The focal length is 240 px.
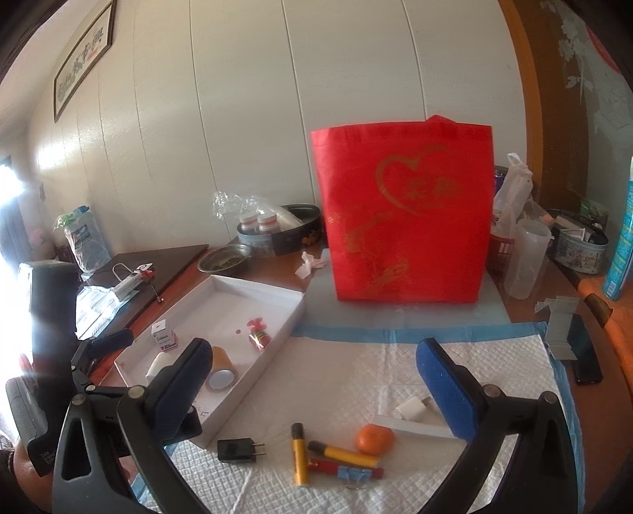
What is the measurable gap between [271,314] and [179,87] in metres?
0.959

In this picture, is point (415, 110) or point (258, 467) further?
point (415, 110)

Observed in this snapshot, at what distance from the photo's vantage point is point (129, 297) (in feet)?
2.307

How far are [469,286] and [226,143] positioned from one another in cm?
87.0

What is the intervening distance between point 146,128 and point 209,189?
483 millimetres

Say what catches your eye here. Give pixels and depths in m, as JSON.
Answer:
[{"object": "orange", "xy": [374, 438], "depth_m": 0.199}]

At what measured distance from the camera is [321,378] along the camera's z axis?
0.310 meters

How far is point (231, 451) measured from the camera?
20.7 centimetres

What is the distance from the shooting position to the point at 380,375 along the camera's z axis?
29.9 centimetres

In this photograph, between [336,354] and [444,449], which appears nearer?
[444,449]

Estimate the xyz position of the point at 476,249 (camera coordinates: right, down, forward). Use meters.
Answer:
(0.241, -0.026, 0.306)

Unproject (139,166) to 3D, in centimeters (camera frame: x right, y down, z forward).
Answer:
(-86.0, -49.4, 89.8)

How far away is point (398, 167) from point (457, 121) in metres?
0.543

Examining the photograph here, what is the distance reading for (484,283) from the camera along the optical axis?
41.1 cm

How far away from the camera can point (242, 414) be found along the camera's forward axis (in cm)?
27.0

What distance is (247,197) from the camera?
796 millimetres

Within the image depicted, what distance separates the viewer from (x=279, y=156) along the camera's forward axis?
2.512ft

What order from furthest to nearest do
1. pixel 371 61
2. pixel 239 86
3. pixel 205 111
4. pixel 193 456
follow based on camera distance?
1. pixel 205 111
2. pixel 239 86
3. pixel 371 61
4. pixel 193 456
